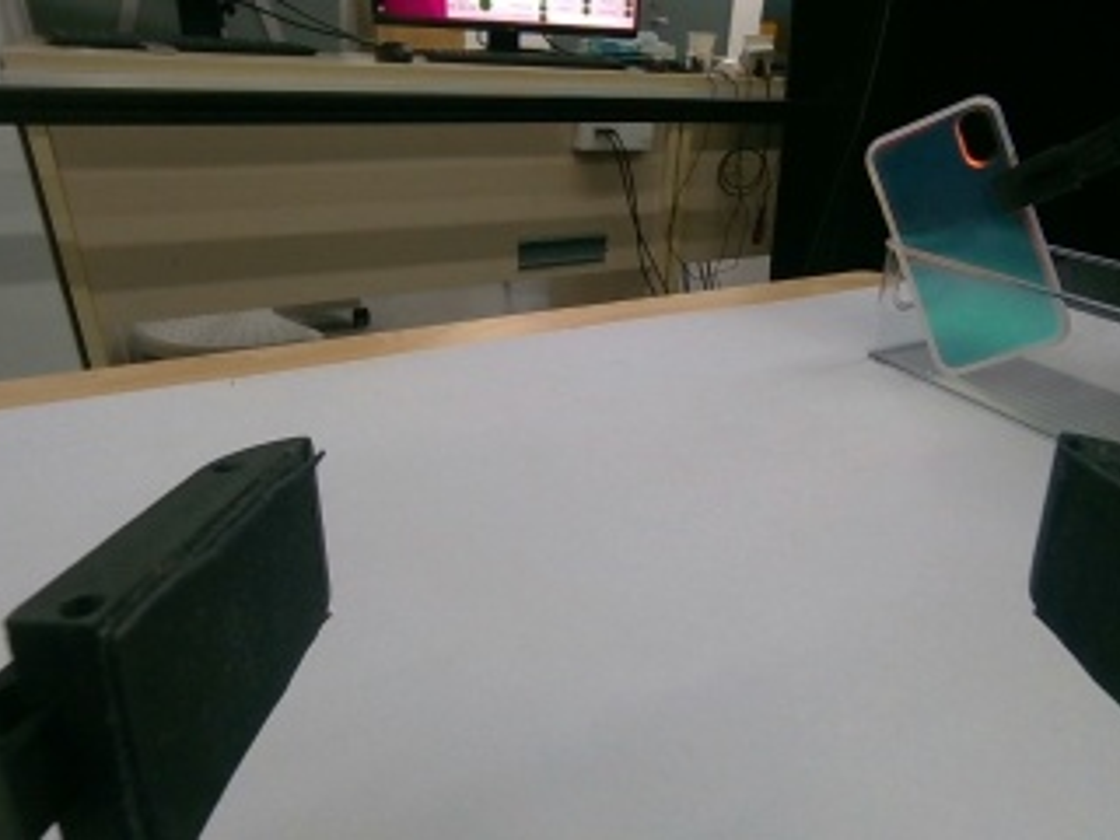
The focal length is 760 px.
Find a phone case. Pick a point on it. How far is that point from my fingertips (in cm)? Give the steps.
Where the fingertips would meet: at (664, 463), depth ≈ 11.2 cm
Phone case: at (967, 243), depth ≈ 43.5 cm
Forward = object depth − fingertip depth = 43.5 − 11.2 = 32.3 cm
Right of the fingertips ≈ 20.6 cm
Down from the fingertips ≈ -10.8 cm
Distance = √(forward² + right² + down²) = √(32.3² + 20.6² + (-10.8)²) = 39.8 cm
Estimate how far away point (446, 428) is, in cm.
36.2
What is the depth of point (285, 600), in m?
0.085
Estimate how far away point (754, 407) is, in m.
0.402
